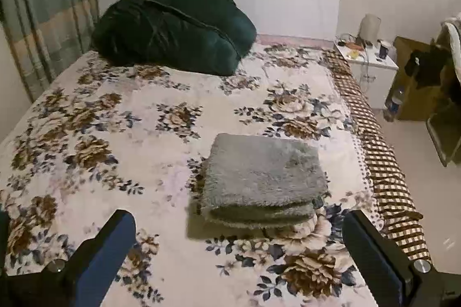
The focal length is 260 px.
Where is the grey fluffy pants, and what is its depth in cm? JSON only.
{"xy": [263, 178], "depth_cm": 58.8}
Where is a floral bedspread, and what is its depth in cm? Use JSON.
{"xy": [135, 154], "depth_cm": 82.5}
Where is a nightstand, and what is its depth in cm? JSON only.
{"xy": [370, 62], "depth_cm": 147.9}
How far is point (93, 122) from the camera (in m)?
0.931
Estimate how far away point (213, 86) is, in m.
1.138
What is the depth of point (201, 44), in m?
1.195
